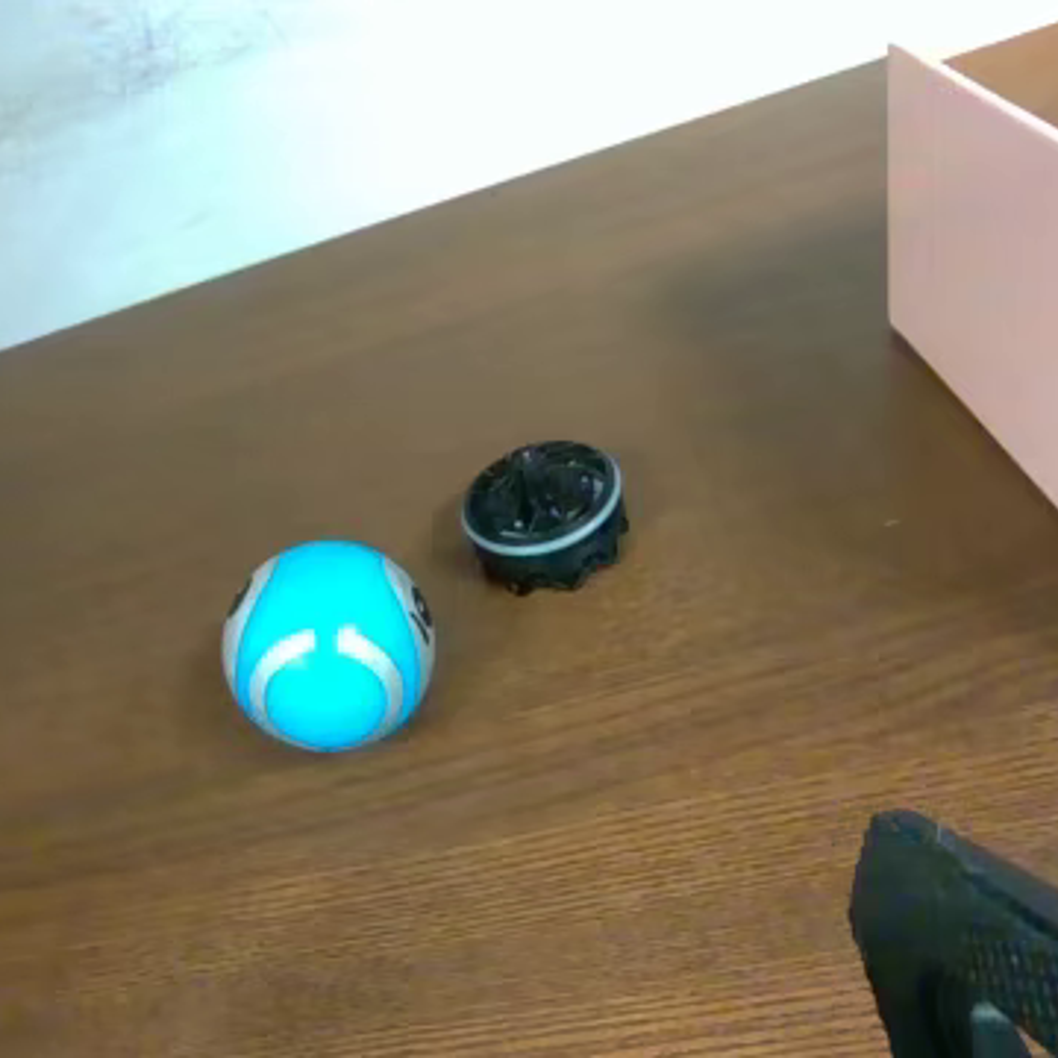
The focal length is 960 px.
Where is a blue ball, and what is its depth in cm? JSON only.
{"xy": [327, 650], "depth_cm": 25.0}
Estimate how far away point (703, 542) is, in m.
0.300
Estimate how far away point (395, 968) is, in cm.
22.9
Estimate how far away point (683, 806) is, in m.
0.236
